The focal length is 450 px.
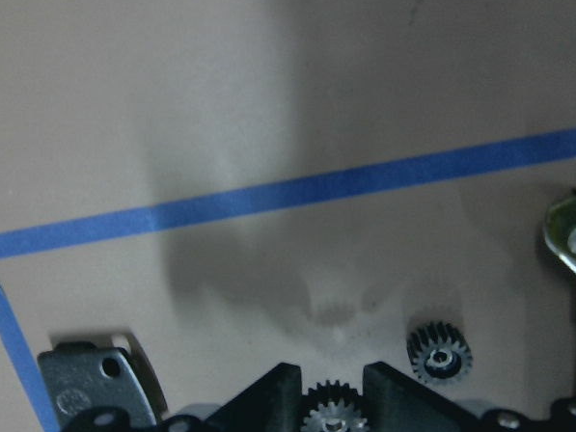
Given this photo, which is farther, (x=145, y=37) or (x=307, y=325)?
(x=307, y=325)

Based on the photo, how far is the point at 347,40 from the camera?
137 millimetres

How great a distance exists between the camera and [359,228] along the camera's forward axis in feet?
0.512

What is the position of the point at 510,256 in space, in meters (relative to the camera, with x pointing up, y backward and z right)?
(-0.014, -0.155, 0.078)

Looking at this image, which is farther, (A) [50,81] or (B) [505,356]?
(B) [505,356]

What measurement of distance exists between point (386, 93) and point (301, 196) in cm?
4.4

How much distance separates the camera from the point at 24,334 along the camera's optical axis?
17.9cm

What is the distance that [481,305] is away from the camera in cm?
16.2

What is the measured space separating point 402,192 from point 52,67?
0.122 metres

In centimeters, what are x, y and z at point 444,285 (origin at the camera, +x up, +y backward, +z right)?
(-2.5, -16.1, 5.6)

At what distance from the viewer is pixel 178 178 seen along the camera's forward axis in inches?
6.08

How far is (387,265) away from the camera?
0.160m

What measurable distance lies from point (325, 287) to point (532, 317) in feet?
0.250

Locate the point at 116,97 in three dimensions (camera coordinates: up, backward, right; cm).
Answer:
(3.9, -14.7, -5.6)

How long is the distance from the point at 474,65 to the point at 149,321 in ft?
0.479

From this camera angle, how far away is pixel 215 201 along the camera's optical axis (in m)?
0.156

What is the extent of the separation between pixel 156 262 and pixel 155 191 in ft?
0.090

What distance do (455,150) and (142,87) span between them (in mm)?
104

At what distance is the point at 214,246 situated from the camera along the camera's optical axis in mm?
162

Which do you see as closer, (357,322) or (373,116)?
(373,116)

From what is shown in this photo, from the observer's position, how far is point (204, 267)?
0.165 metres
